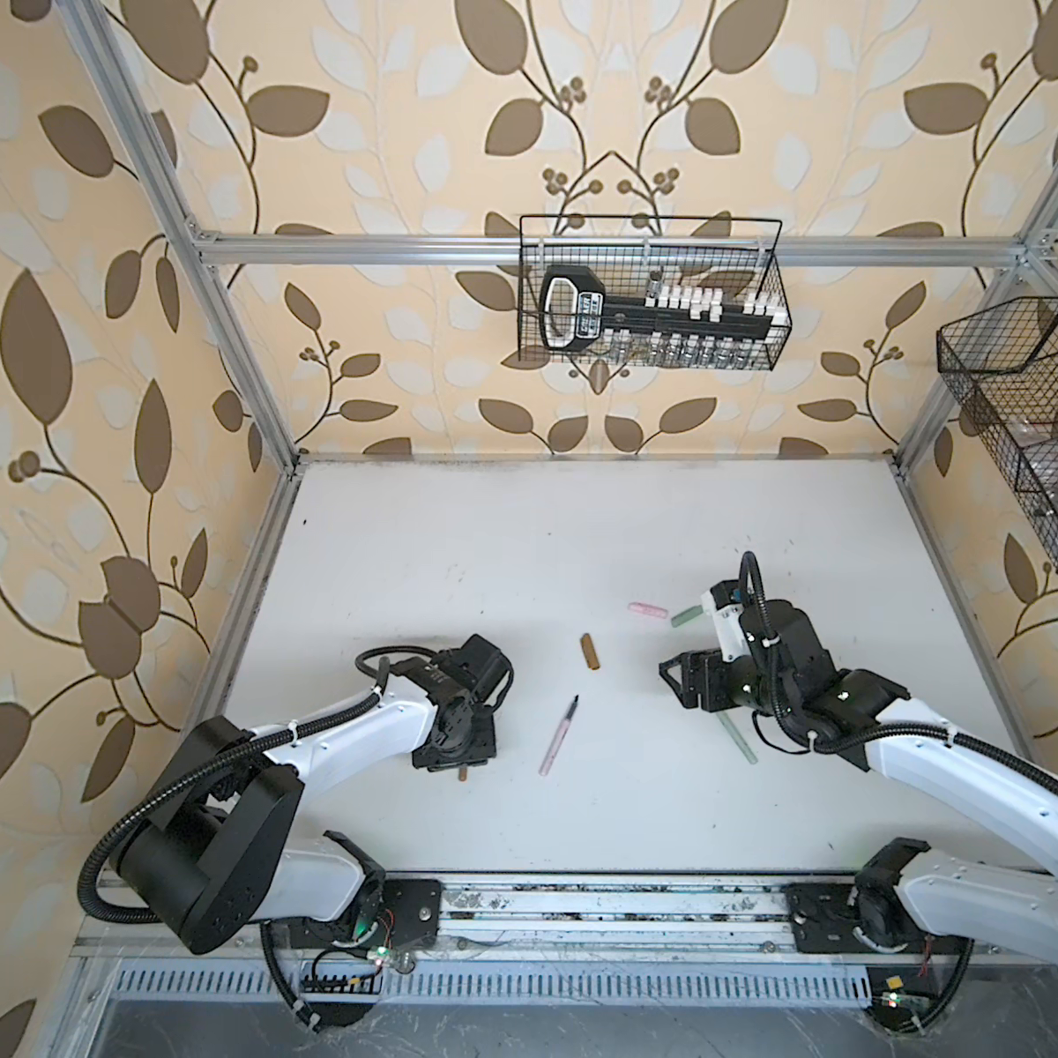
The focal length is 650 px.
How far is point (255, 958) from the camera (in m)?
0.725
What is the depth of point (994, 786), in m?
0.492
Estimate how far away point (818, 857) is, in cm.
80.6
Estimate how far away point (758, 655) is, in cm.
64.8
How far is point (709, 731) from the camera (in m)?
0.898
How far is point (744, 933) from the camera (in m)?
0.740
